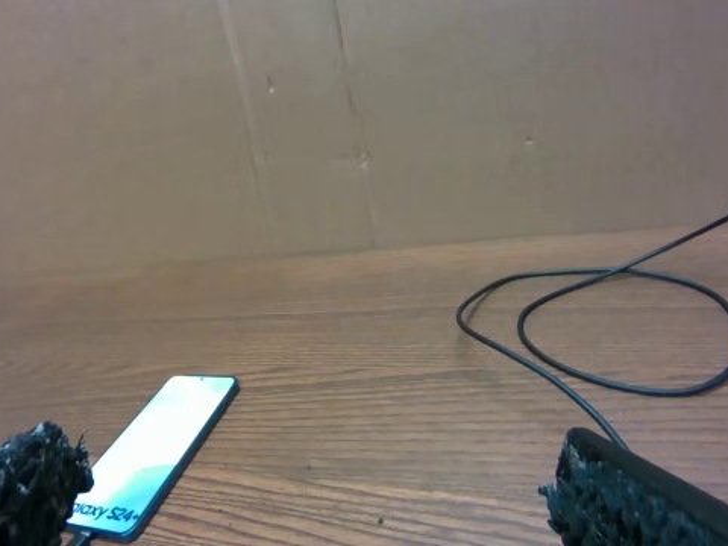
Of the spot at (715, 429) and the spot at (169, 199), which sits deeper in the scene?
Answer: the spot at (169, 199)
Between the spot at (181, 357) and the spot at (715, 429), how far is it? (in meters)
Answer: ~0.435 metres
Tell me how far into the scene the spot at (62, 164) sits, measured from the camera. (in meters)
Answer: ~0.717 metres
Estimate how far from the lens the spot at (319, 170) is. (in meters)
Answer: ~0.632 metres
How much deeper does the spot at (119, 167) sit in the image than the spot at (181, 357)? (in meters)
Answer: ~0.208 metres
